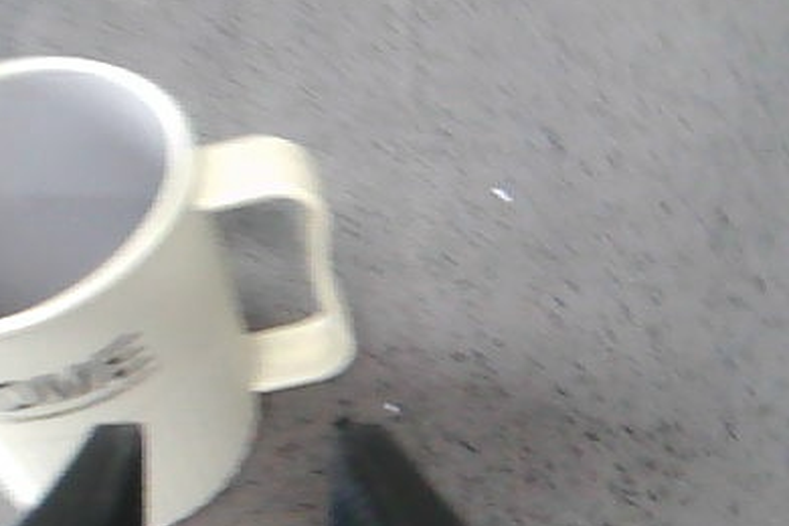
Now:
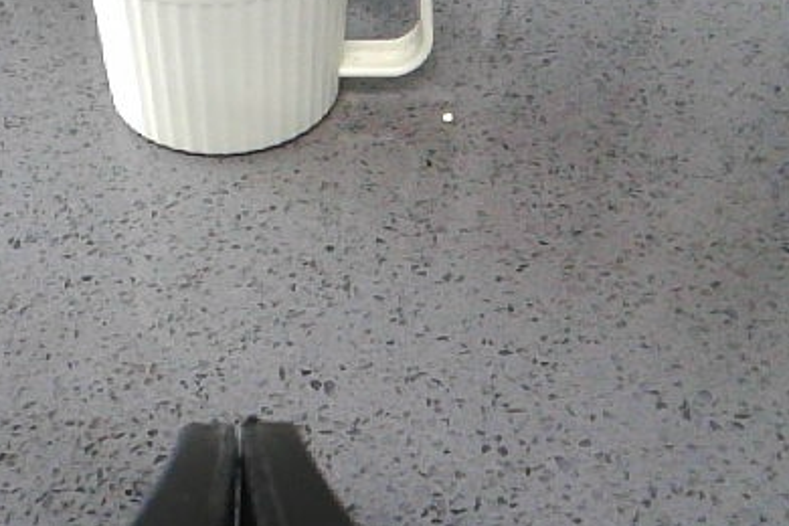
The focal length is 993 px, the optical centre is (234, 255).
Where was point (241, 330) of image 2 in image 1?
out of view
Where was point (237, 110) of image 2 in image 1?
hidden
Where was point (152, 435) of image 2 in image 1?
out of view
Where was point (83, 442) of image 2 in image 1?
out of view
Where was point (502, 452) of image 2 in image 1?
out of view
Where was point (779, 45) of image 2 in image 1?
[748, 200]
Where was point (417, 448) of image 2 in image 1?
out of view
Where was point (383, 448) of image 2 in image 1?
out of view
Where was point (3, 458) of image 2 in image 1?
out of view
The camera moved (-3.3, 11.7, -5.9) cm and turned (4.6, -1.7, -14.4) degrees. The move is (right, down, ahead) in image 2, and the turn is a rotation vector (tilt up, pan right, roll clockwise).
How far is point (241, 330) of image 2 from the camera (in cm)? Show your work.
Same point in image 1: out of view, so can't triangulate
Depth ≈ 26.0 cm
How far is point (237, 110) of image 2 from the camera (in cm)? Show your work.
Same point in image 1: hidden, so can't triangulate
Depth ≈ 30.0 cm
